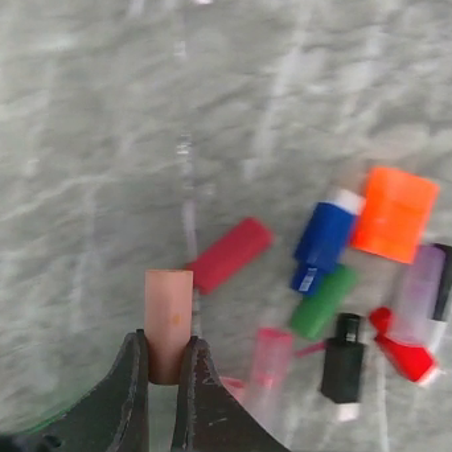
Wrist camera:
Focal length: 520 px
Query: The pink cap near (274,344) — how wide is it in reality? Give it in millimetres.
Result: 14 mm.
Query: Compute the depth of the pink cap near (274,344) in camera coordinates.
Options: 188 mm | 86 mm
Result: 188 mm
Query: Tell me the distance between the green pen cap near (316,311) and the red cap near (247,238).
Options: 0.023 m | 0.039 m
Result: 0.039 m
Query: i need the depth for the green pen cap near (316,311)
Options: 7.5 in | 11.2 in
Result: 7.5 in
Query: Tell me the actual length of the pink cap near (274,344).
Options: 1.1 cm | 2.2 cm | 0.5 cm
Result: 2.2 cm
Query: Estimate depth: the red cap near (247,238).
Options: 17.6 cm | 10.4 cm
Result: 17.6 cm
